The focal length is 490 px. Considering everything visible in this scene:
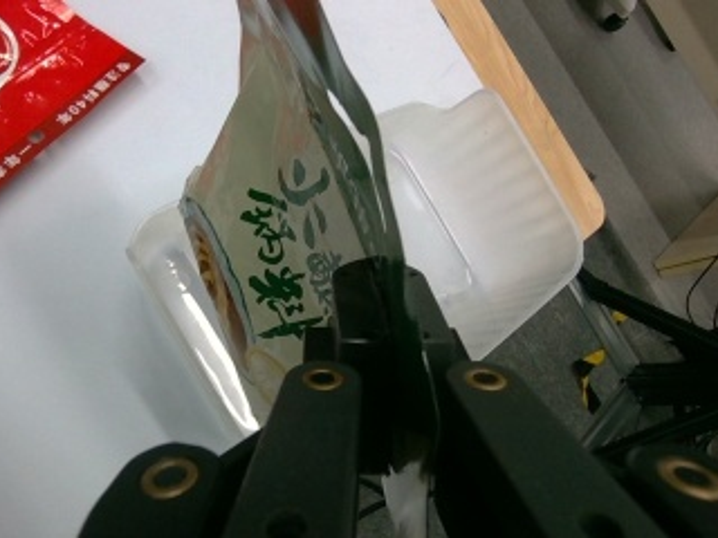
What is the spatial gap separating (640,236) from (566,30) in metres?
0.693

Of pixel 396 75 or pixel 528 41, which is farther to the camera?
pixel 528 41

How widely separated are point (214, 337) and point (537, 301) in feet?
0.606

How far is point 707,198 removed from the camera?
168.9cm

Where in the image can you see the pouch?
(306,252)

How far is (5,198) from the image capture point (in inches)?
9.65

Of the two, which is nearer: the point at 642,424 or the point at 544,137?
the point at 544,137

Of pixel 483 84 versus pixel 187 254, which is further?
pixel 483 84

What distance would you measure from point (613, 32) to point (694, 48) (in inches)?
22.95

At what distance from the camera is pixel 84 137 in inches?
10.70

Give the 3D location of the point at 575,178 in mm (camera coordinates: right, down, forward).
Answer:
(212, -89, 491)

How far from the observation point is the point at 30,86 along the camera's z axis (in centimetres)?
26.1

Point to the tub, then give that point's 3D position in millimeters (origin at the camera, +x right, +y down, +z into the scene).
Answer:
(494, 189), at (90, -53, 332)

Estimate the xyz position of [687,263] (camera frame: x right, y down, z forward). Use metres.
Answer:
(0.908, -0.015, 1.397)

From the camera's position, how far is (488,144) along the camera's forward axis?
0.319m

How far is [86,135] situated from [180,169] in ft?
0.181

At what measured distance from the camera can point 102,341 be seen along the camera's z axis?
0.250 meters

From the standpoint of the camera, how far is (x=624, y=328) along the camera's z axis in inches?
53.50

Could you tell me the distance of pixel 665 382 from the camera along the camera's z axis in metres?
1.211
